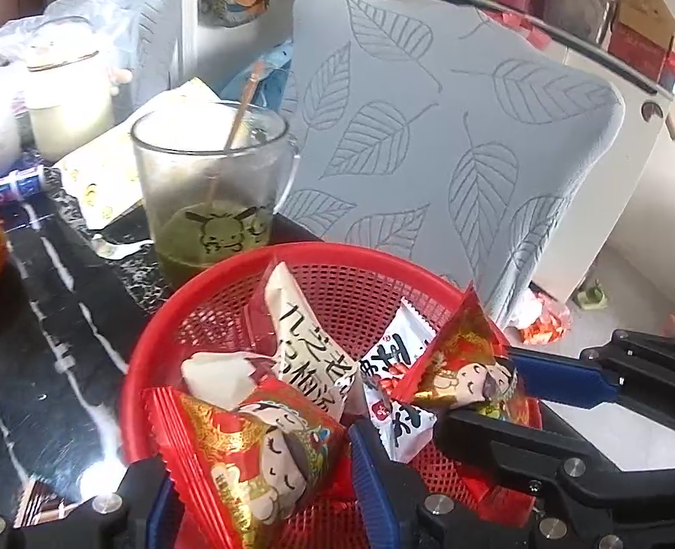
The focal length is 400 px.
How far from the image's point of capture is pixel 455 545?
0.06 m

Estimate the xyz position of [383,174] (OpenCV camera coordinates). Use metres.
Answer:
(0.059, -0.125, 0.490)

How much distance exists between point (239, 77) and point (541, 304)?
1.41 metres

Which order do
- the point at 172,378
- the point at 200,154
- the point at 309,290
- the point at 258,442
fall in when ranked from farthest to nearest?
the point at 309,290 → the point at 200,154 → the point at 172,378 → the point at 258,442

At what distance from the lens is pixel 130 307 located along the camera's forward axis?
0.23 m

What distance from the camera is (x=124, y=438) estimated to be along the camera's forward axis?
116 mm

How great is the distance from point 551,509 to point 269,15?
2173 mm

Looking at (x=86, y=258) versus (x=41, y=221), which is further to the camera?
(x=41, y=221)

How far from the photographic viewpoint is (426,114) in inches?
17.96

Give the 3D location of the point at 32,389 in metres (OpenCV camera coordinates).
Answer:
(-0.171, 0.062, 0.171)

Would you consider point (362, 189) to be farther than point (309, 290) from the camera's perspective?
Yes

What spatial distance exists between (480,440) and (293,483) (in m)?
0.06

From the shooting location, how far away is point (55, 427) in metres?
0.16

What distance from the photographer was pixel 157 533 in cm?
6.2

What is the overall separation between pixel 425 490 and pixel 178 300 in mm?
130

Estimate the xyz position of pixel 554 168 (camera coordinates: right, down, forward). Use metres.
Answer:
(0.246, -0.123, 0.392)

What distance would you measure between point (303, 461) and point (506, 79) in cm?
47.7

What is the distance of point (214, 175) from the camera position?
6.99 inches

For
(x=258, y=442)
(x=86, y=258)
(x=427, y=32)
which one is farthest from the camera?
(x=427, y=32)

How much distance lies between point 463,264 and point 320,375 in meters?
0.35

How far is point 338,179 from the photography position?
51.6 centimetres

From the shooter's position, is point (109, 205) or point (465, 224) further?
point (465, 224)

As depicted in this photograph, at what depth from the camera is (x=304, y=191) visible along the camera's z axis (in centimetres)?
53.9
